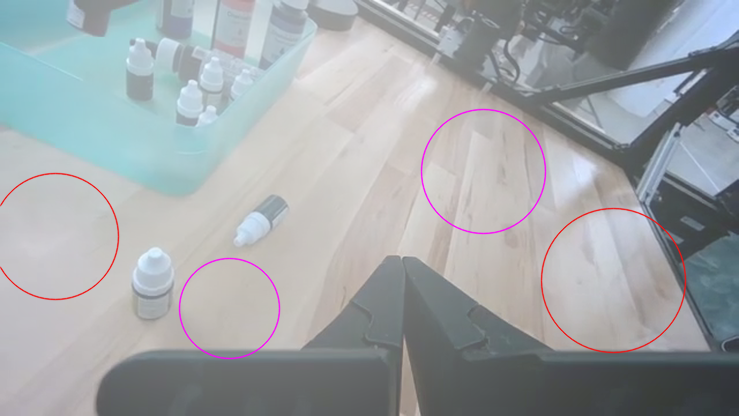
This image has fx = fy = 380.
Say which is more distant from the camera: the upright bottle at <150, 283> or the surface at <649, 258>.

the surface at <649, 258>

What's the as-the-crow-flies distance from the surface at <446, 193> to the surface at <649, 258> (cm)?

Somewhere around 32.5 centimeters.

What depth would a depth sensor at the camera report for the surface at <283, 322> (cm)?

Estimated at 22.9 centimeters.

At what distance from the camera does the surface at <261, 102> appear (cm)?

Depth: 33.0 centimeters.

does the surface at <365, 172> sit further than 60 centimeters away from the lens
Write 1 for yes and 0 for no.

0

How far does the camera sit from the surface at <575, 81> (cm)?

I'd estimate 70.0 centimeters.

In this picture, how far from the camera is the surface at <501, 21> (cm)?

63.4 centimeters or so.

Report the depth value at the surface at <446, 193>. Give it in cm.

It's about 40.5 centimeters away.

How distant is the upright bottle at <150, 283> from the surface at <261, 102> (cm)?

I'd say 19.7 centimeters.

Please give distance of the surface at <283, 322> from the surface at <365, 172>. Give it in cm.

18.5 centimeters or so.

